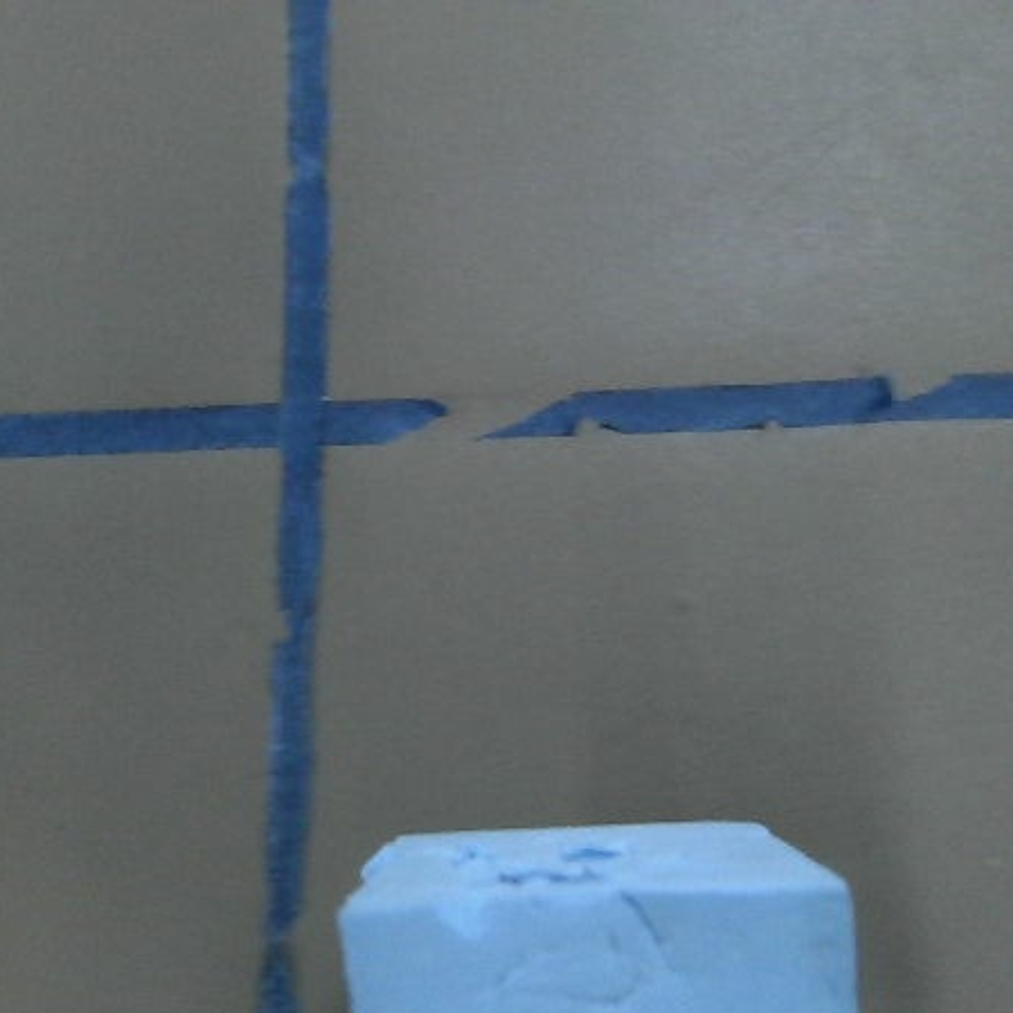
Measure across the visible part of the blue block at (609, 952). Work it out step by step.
Actual span ≈ 6.9 cm
Edge pixels: (345, 952), (854, 952)
Span in the image = 854 − 345 = 509 px
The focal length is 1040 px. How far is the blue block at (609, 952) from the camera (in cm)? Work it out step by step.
Distance from the camera = focal length × actual span / span in the image = 1040 × 6.9 / 509 = 14.1 cm
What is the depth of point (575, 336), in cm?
23.0
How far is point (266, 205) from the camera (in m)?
0.241
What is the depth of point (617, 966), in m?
0.137
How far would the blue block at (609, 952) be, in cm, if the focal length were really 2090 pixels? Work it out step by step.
Distance from the camera = focal length × actual span / span in the image = 2090 × 6.9 / 509 = 28.3 cm
